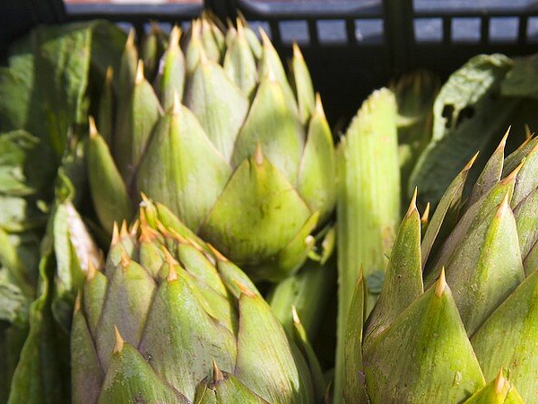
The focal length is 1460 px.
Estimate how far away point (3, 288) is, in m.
0.506
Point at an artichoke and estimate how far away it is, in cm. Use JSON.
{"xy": [497, 346], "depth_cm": 38.6}
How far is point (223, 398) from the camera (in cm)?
41.3
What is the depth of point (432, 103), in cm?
52.9
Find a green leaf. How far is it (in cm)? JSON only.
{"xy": [464, 124], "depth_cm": 51.4}
